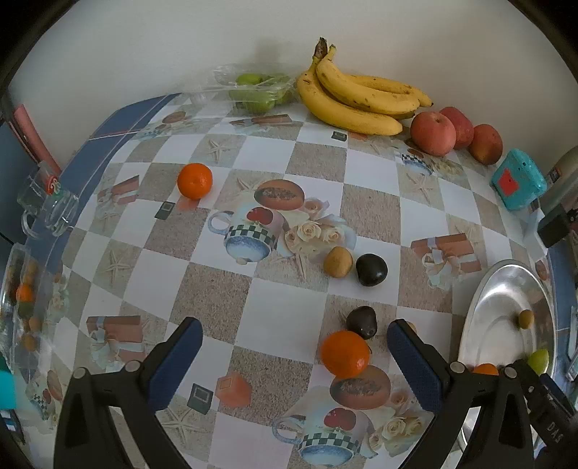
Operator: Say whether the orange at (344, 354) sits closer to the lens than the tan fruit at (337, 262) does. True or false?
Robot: True.
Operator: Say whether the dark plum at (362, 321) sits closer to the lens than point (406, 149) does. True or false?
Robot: True.
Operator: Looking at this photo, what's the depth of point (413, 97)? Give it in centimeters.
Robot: It's 23.6 cm away.
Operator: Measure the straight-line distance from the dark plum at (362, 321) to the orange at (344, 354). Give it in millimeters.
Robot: ~33 mm
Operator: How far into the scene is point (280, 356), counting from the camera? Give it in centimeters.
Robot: Looks like 16.7 cm.
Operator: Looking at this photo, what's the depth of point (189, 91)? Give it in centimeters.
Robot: About 26.6 cm from the camera.
